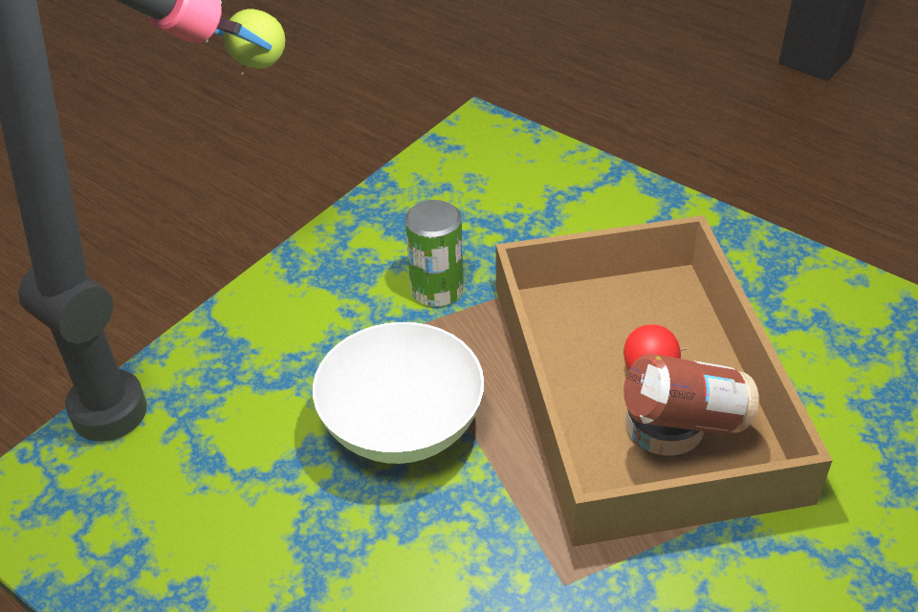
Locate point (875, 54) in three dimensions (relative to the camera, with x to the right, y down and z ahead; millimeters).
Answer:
(1145, -690, 3038)

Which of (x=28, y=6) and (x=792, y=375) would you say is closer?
(x=28, y=6)

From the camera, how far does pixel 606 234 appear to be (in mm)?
1334

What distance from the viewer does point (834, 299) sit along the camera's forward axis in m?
1.352

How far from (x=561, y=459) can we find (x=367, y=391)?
0.855 feet

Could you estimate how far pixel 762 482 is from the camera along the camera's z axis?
3.588 feet

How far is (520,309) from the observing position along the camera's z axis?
1247mm

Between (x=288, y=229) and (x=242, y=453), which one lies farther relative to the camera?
(x=288, y=229)

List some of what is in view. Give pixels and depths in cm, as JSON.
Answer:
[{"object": "can", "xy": [435, 252], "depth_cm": 129.2}]

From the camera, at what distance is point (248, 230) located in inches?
101.63

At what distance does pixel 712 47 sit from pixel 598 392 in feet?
6.832

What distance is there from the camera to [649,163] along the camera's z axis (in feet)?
8.938

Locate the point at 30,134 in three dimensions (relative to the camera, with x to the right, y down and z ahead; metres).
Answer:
(-0.379, -0.152, 0.976)

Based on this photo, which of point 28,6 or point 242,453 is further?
point 242,453

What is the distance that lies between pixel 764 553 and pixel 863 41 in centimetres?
236.4

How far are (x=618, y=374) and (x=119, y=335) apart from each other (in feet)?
4.631

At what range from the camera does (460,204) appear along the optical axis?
1498 millimetres

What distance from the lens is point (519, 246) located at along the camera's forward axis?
1.323m
